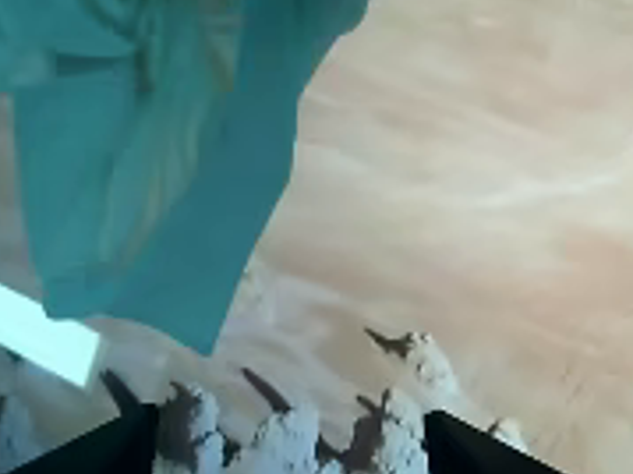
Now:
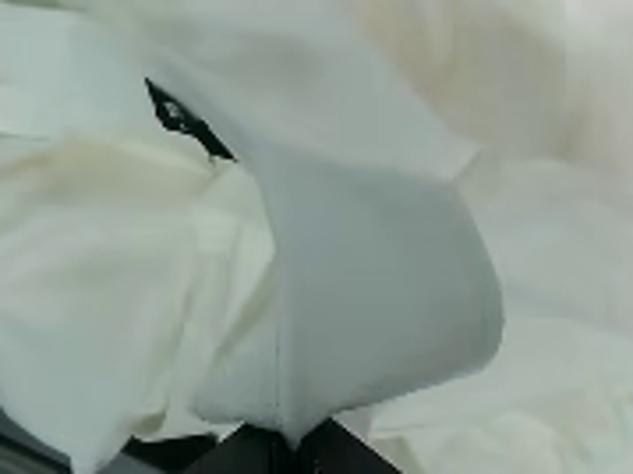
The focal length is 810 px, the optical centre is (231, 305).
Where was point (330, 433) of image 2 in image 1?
on the gripper
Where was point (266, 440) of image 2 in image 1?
on the gripper
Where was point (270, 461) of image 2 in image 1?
on the gripper
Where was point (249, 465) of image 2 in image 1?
on the gripper
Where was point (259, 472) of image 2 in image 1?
on the gripper
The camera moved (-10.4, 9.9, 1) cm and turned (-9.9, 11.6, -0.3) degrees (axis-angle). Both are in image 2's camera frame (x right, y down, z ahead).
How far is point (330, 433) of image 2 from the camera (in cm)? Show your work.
Same point in image 1: it moves with the camera, so can't triangulate
Depth ≈ 15.5 cm
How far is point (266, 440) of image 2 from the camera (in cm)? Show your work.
Same point in image 1: it moves with the camera, so can't triangulate
Depth ≈ 15.4 cm
